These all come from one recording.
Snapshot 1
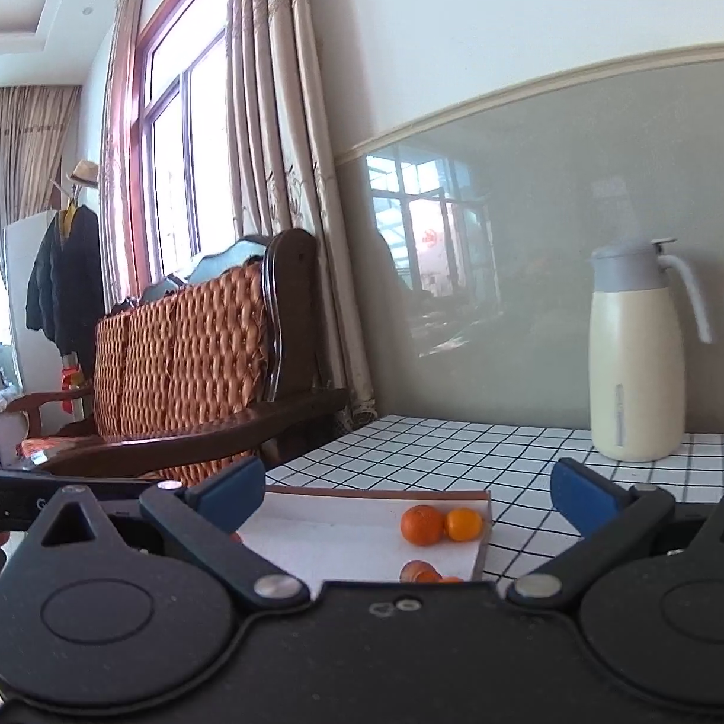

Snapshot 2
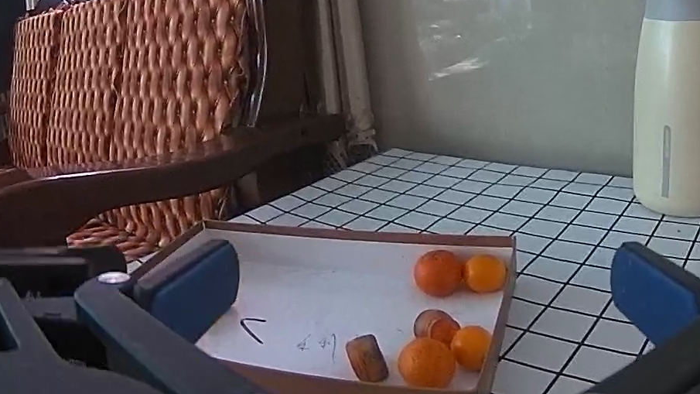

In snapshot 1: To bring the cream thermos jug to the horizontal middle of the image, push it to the left.
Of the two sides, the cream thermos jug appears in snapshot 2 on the right.
